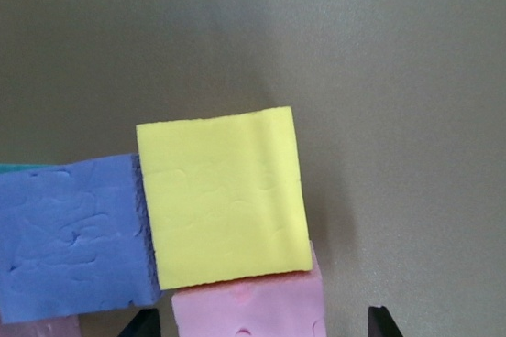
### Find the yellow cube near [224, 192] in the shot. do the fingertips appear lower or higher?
Lower

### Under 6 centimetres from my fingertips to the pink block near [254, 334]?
Yep

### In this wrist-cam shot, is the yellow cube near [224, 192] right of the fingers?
Nope

